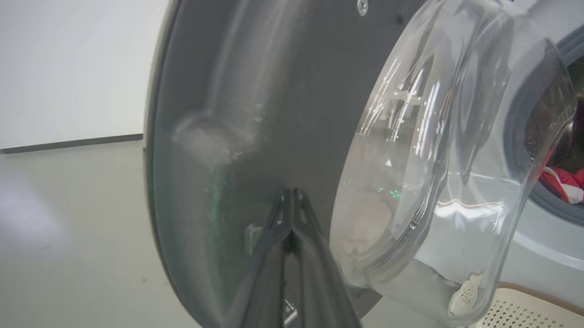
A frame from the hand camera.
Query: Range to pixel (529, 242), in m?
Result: ~0.387 m
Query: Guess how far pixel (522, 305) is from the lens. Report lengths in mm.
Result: ~399 mm
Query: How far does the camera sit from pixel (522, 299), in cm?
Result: ~39.7 cm
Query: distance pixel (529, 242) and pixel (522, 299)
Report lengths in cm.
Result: ~11.9 cm
